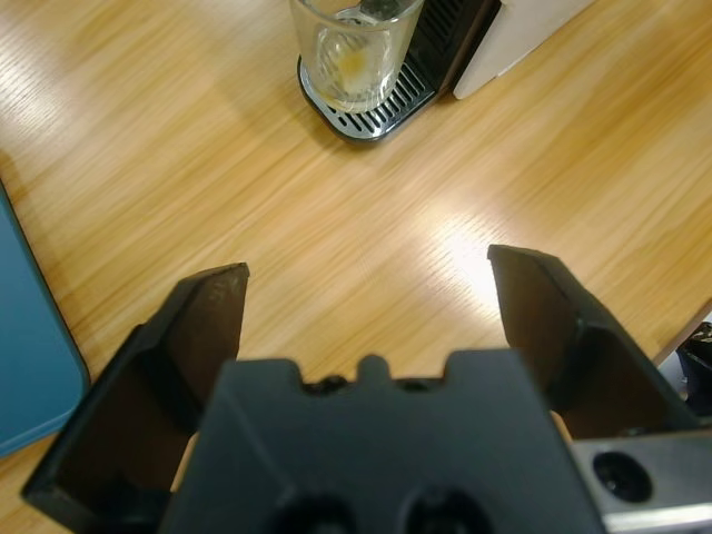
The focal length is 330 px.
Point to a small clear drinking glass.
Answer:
(354, 50)

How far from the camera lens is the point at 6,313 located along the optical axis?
0.234 metres

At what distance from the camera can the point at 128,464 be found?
0.068 metres

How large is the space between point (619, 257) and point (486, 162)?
138mm

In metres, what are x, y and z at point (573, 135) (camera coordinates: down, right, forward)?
(-0.127, 0.175, 0.273)

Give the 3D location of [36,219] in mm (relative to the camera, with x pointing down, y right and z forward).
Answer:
(-51, -241, 237)

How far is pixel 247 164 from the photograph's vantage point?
0.251 m

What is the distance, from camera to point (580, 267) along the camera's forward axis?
0.274m

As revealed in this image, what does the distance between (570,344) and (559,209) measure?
23.8cm

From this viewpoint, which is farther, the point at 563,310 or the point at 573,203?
the point at 573,203

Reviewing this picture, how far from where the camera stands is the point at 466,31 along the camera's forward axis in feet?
0.592

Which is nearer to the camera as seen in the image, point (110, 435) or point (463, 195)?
point (110, 435)

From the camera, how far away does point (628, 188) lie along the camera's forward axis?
277 mm

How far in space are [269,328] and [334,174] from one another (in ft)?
0.426

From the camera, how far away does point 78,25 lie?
9.40 inches

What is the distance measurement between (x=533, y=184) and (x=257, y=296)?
239mm

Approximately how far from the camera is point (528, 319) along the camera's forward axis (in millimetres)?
98

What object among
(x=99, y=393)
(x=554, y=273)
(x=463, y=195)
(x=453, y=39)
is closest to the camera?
(x=99, y=393)
